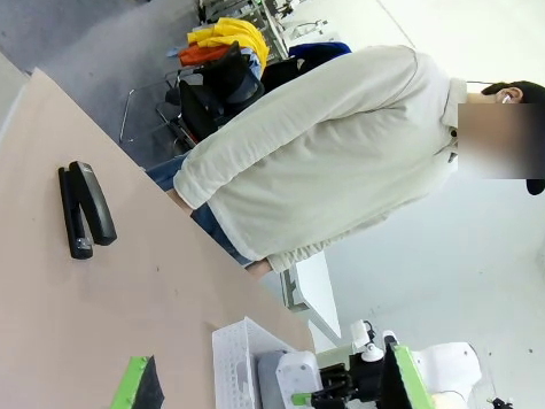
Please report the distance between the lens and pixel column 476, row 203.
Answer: 2.71 m
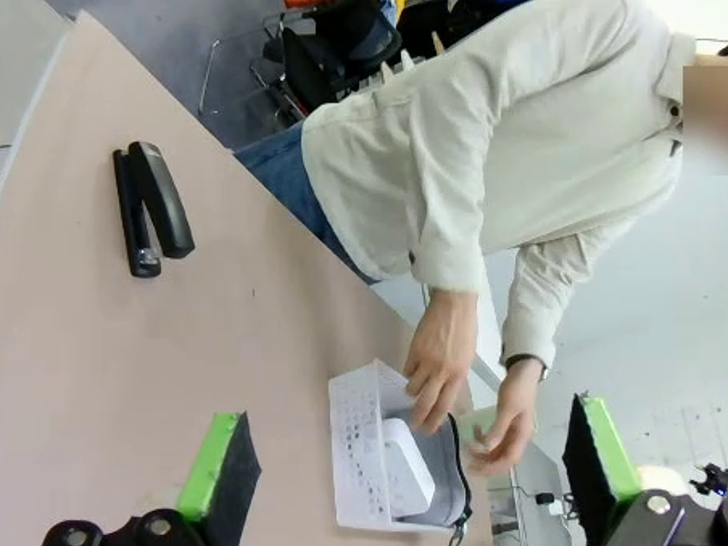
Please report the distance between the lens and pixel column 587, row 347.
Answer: 3.20 m
